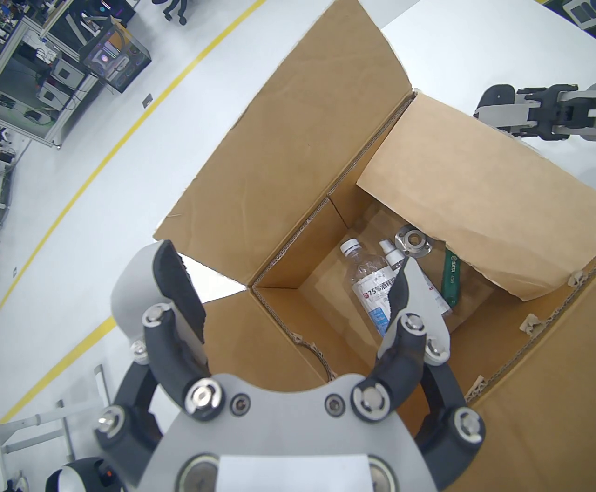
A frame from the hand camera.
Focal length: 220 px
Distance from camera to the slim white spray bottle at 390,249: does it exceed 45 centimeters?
no
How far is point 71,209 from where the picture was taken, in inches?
around 83.1 inches
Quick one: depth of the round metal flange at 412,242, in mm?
around 340 millimeters
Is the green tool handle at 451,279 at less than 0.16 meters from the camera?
no
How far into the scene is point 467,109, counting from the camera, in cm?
around 36.0 centimeters
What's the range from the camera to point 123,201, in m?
around 1.771 meters
